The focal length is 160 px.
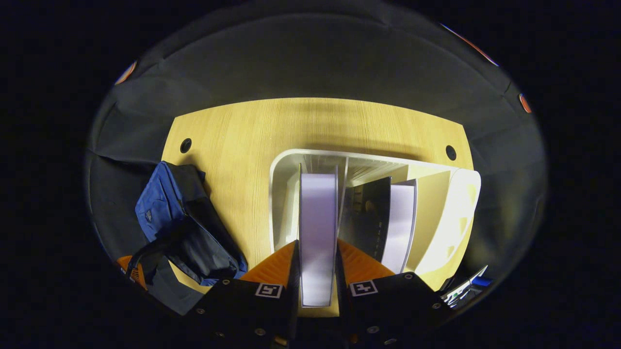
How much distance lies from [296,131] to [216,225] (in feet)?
1.096

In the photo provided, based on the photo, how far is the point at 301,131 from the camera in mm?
368

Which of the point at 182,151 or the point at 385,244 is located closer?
the point at 385,244

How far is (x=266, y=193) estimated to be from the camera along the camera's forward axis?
35.5 centimetres

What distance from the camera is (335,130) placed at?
1.201 feet

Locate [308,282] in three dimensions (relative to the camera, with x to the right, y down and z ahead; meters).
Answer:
(-0.003, 0.112, 0.117)

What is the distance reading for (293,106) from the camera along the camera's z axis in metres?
0.375

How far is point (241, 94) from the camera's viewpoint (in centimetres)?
33.2

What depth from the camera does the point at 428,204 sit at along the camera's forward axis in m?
0.217

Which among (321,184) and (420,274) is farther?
(420,274)

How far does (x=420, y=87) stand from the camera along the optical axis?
22.1 cm

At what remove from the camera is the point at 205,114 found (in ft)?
1.261

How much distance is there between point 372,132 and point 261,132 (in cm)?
28.5

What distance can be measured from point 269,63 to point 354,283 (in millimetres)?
345

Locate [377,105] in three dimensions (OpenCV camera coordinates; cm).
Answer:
(18.3, -23.1, 36.9)

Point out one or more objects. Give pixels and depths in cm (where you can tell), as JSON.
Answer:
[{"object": "rack", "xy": [281, 194]}, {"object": "thick white-paged book", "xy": [318, 218], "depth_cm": 12.9}, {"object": "pale wooden counter", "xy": [233, 145], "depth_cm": 37.1}]

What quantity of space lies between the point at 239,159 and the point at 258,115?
0.475 feet

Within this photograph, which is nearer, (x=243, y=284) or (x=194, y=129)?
(x=243, y=284)
